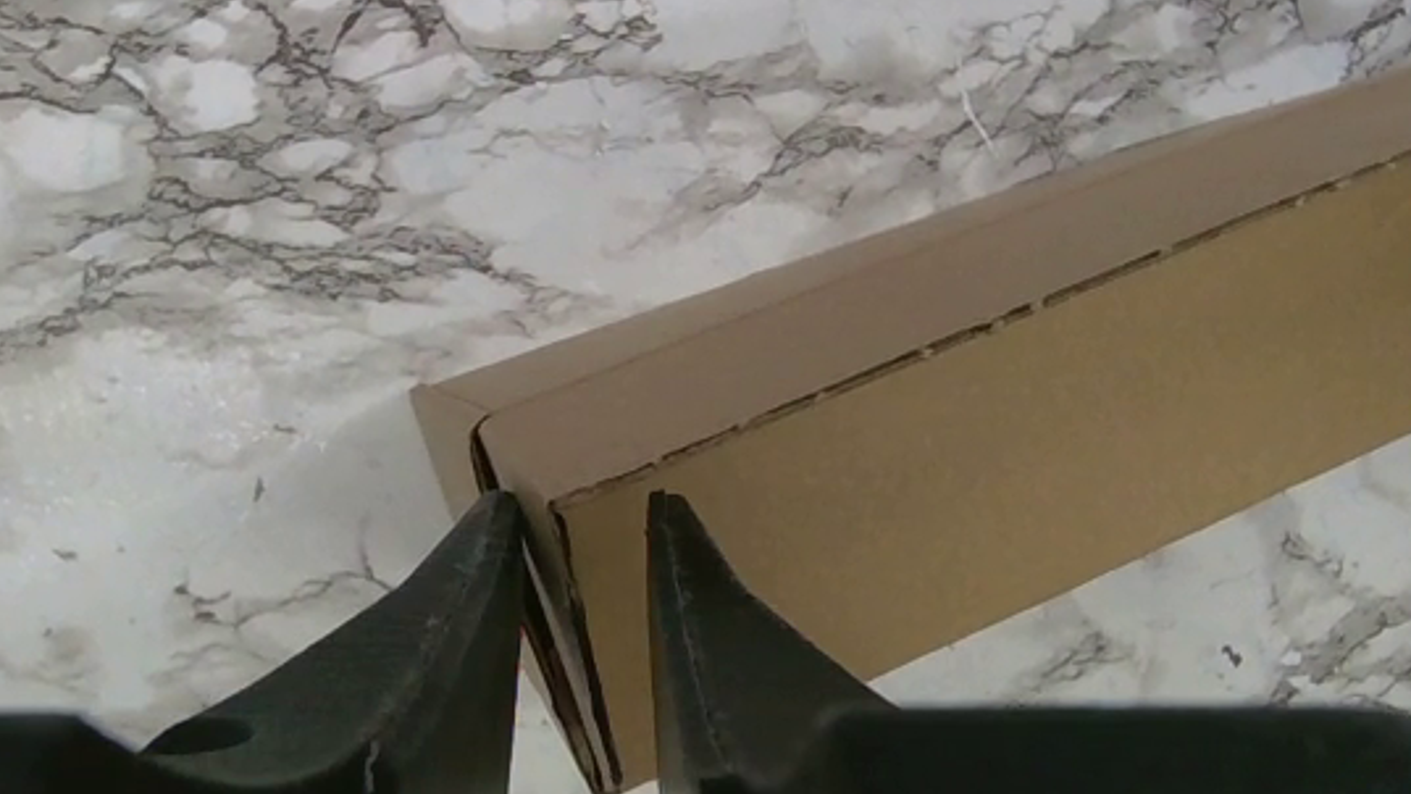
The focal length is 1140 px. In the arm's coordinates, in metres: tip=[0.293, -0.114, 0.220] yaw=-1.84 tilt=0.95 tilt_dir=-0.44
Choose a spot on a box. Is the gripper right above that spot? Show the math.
Box: pixel (976, 403)
Where the gripper would land: (568, 509)
Error right in the picture ≈ 0.070 m
Error up in the picture ≈ 0.015 m
Picture right, in the arm's axes = (cos(yaw), sin(yaw)) = (cos(-1.84), sin(-1.84)) = (-0.266, -0.964)
Picture up, in the arm's axes = (-sin(yaw), cos(yaw)) = (0.964, -0.266)
Move = error right · picture right + error up · picture up = 0.070 · (-0.266, -0.964) + 0.015 · (0.964, -0.266) = (-0.004, -0.071) m
Goal = tip + move = (0.293, -0.114) + (-0.004, -0.071) = (0.289, -0.185) m
Length of the move = √((-0.004)² + (-0.071)²) = 0.071 m
Lined up (within 0.02 m)? 0.071 ≥ 0.02, so no
